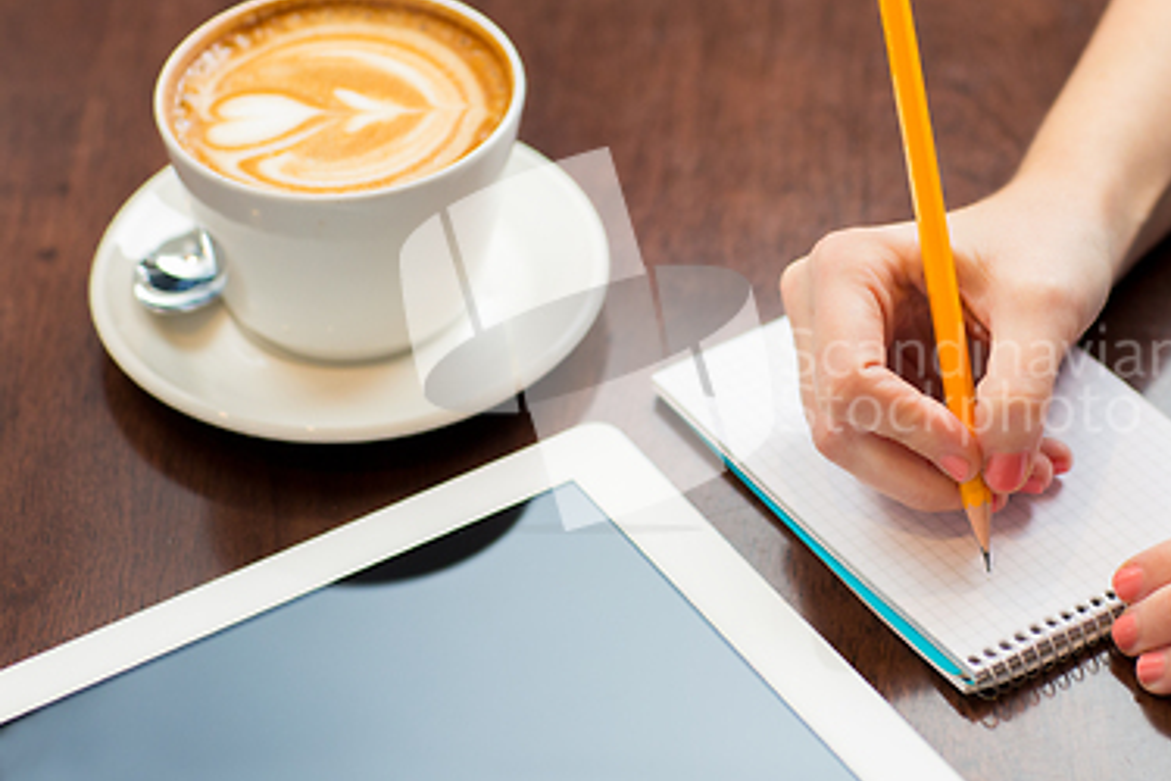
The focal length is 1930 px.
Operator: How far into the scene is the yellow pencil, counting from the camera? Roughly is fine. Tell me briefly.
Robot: Roughly 50 cm.
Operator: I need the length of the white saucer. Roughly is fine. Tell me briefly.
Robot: Roughly 14 cm.
